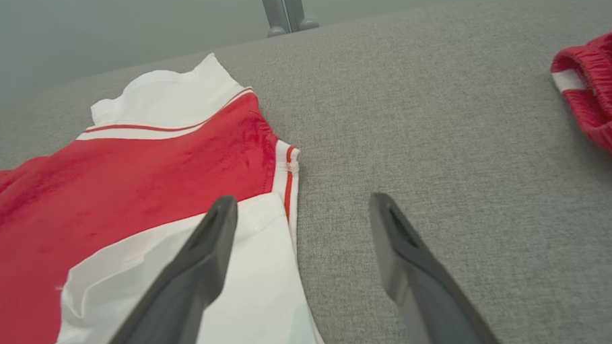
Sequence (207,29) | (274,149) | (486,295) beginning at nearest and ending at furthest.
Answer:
(486,295) → (274,149) → (207,29)

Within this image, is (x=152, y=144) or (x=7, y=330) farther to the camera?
(x=152, y=144)

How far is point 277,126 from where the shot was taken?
0.816 feet

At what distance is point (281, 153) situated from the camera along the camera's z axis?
21.3cm

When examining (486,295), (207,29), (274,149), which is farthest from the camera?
(207,29)

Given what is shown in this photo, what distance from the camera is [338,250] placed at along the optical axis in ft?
0.579

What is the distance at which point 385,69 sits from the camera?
0.274 meters

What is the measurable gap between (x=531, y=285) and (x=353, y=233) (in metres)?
0.084

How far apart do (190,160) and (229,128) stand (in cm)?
3.6

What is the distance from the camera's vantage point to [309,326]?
0.497ft

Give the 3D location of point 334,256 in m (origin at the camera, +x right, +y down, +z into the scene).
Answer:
(0.015, 0.045, 0.175)

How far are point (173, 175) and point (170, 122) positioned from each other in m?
0.061

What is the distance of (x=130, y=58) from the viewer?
0.672 metres

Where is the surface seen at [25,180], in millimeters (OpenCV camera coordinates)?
(-216, 6, 239)

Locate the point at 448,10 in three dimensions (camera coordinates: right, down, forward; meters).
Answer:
(0.136, -0.154, 0.322)

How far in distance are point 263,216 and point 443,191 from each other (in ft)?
0.337

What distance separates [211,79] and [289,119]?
0.301 ft

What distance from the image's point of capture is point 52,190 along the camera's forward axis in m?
0.238

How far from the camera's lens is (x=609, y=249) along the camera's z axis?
156 mm

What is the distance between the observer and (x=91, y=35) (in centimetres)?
63.7

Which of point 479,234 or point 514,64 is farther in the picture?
point 514,64

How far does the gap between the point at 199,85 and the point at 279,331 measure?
0.221m

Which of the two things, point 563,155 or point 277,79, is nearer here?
point 563,155
